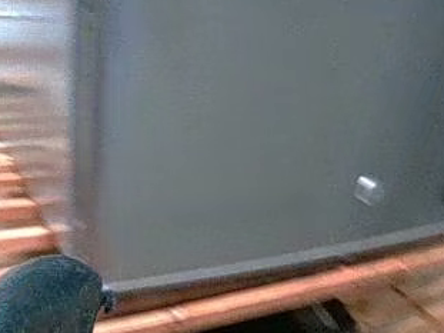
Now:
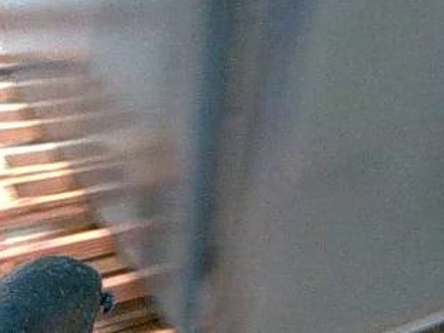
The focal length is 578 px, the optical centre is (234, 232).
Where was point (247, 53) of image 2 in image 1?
[115, 84]
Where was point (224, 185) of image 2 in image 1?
[104, 171]
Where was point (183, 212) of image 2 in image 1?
[79, 191]
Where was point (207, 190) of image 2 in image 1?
[93, 175]
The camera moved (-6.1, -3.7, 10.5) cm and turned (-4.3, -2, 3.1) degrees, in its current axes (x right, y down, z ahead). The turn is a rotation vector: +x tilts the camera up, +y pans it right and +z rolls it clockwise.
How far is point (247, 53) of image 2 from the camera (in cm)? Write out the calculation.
Same point in image 1: (115, 84)
Lens distortion: small
With the camera's turn undone = (115, 84) rotated by (4.3, 2, -3.1) degrees = (124, 44)
Parallax in x = 124 - 247 = -123 px
Pixels from centre = 124 - 234 = -110 px
Depth = (focal length · move right - pixels from centre · move ahead) / parallax = (578 · (-6.1) - (-110) · 10.5) / (-123) = (-3525.8 - (-1155)) / (-123) = -2370.8 / (-123) = 19.3 cm
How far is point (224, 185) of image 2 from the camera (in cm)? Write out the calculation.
Same point in image 1: (104, 171)
Lens distortion: small
With the camera's turn undone = (104, 171) rotated by (4.3, 2, -3.1) degrees = (120, 134)
Parallax in x = 120 - 224 = -104 px
Pixels from centre = 120 - 234 = -114 px
Depth = (focal length · move right - pixels from centre · move ahead) / parallax = (578 · (-6.1) - (-114) · 10.5) / (-104) = (-3525.8 - (-1197)) / (-104) = -2328.8 / (-104) = 22.4 cm
